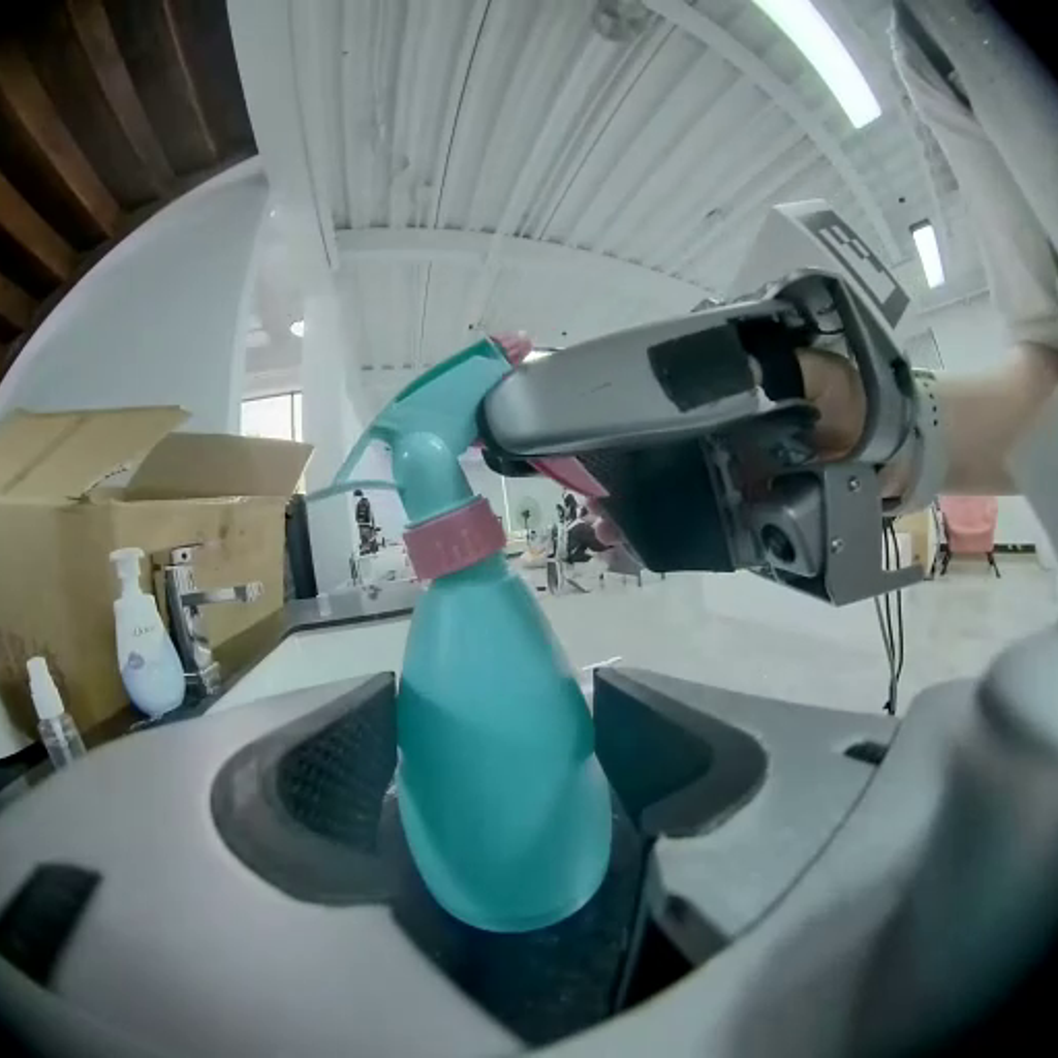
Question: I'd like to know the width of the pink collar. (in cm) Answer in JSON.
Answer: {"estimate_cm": 1.9}

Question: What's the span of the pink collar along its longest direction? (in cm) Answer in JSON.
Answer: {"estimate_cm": 3.3}

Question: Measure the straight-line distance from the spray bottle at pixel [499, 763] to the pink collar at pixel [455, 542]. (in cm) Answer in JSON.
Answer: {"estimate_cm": 7.4}

